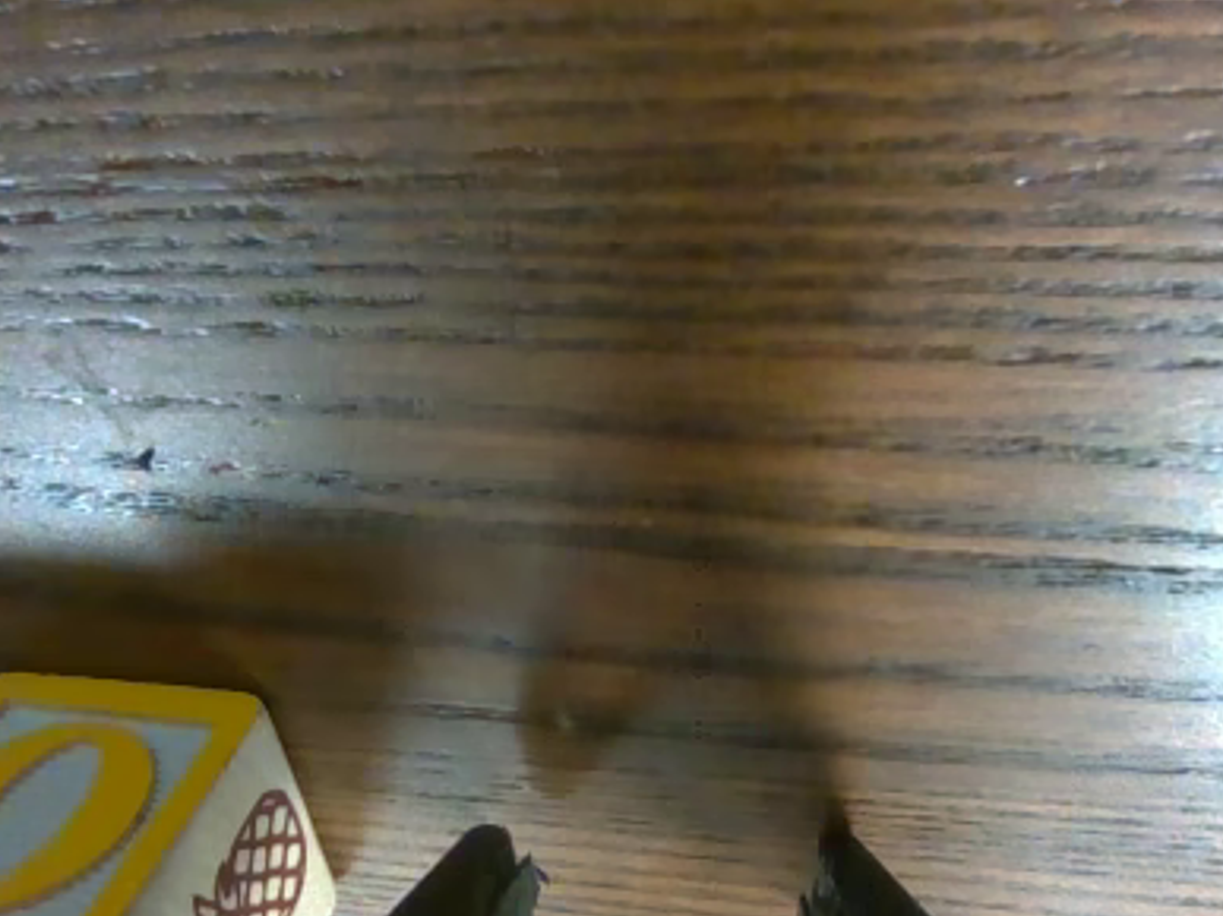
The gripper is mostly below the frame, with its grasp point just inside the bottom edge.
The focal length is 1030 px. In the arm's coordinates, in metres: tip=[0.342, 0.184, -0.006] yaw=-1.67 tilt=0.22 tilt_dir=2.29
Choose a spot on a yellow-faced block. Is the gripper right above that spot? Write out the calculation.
Yellow-faced block: at (67, 898)
Going straight down, the gripper lands at: (663, 842)
Offset right in the picture ~ -0.042 m
Offset up in the picture ~ 0.013 m, after correcting for the viewing angle (in raw pixels, the point is below the landing spot)
Picture right, in the arm's axes = (cos(yaw), sin(yaw)) = (cos(-1.67), sin(-1.67)) = (-0.099, -0.995)
Picture up, in the arm's axes = (-sin(yaw), cos(yaw)) = (0.995, -0.099)
Move = offset right * picture right + offset up * picture up = -0.042 * (-0.099, -0.995) + 0.013 * (0.995, -0.099) = (0.017, 0.041) m
Goal = tip + move = (0.342, 0.184) + (0.017, 0.041) = (0.359, 0.225) m
Length of the move = sqrt(0.017**2 + 0.041**2) = 0.044 m
Lined up (within 0.02 m)? 0.044 >= 0.02, so no
